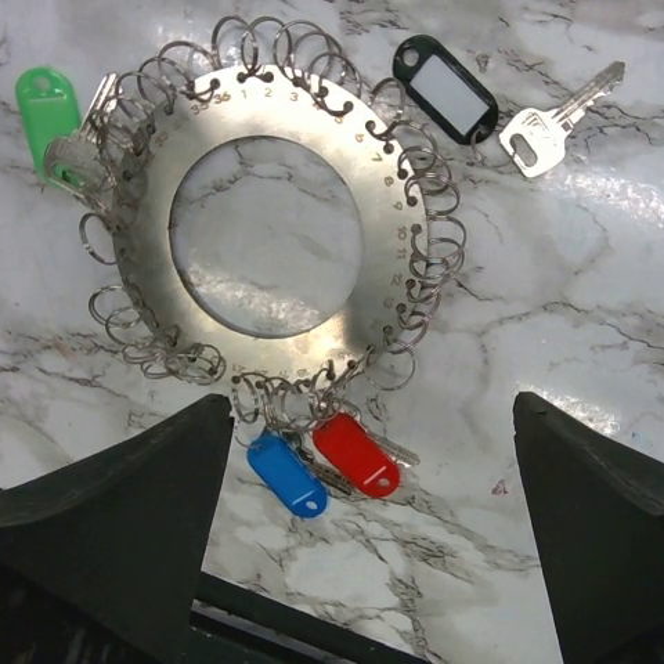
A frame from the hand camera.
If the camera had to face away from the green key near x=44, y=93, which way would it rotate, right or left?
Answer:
Right
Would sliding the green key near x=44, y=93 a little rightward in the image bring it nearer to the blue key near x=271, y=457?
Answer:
Yes
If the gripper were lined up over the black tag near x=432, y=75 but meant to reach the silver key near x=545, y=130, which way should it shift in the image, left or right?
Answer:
Right
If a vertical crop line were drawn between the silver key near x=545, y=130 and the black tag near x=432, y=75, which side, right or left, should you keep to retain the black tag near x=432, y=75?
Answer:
Left
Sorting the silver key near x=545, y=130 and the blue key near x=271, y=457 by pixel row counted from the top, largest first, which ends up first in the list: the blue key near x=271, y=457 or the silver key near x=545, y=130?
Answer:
The blue key
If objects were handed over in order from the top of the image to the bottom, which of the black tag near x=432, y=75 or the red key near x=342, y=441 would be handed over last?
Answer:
The red key
